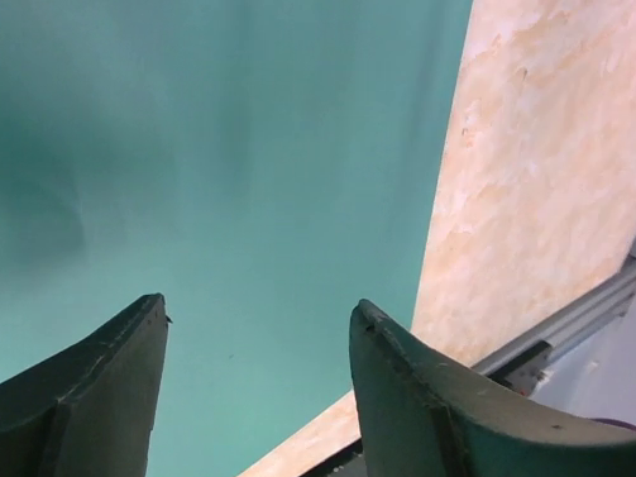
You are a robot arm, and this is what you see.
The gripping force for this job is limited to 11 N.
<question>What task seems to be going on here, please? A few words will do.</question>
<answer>Unclear; gripper hovering over a green surface</answer>
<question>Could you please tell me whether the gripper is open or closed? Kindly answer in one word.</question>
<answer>Open</answer>
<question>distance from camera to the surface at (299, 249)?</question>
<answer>~24.9 cm</answer>
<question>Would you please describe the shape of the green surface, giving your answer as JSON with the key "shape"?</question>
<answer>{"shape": "flat with straight edges"}</answer>
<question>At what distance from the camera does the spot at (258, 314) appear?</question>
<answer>~25.1 cm</answer>
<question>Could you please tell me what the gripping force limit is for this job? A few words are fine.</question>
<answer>11 N</answer>
